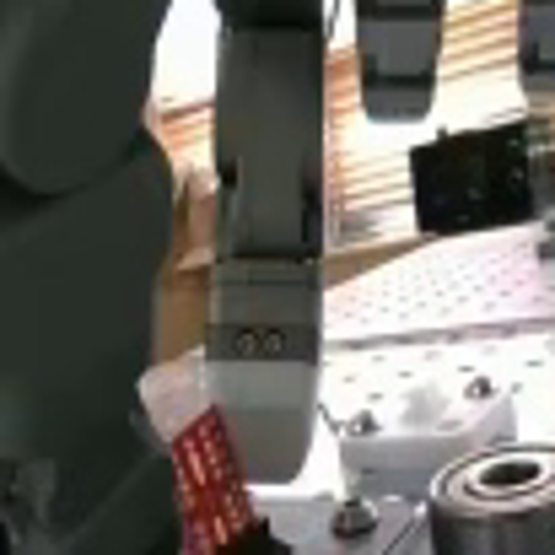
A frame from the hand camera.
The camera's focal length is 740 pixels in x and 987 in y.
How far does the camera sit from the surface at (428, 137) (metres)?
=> 2.71
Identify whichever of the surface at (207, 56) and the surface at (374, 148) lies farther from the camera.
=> surface at (207, 56)
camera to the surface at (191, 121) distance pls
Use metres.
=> 3.63
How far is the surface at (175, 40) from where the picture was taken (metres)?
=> 3.71
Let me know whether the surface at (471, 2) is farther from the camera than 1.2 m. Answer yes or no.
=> yes
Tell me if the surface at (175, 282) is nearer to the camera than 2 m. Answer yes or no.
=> no
